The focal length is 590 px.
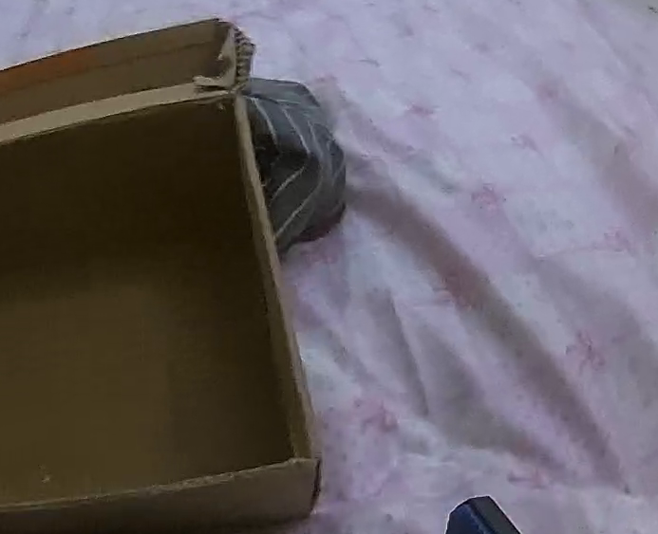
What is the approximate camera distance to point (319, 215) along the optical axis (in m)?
0.381

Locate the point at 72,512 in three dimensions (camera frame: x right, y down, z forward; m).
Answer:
(-0.084, 0.082, 0.168)

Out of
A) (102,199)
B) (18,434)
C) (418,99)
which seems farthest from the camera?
(418,99)

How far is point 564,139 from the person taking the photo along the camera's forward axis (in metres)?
0.430

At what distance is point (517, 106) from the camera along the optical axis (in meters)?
0.479

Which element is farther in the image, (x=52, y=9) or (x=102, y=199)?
(x=52, y=9)

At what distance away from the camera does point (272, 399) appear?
283 mm

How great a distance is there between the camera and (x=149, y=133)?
0.901 ft

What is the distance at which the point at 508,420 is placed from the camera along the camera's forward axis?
279 mm

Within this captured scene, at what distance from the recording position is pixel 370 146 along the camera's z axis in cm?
43.9

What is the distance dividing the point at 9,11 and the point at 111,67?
52.5cm

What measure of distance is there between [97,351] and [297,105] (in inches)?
9.26

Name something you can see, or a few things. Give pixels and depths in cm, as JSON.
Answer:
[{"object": "dark striped cloth", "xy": [299, 155], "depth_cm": 34.8}, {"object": "pink quilt", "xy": [593, 268], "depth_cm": 32.6}]

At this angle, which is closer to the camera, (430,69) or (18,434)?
(18,434)

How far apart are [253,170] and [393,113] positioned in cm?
26.1

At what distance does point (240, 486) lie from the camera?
17.7 cm

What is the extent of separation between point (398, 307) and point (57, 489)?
21.0 cm

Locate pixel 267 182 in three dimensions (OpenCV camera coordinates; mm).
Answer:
(-36, -51, 350)
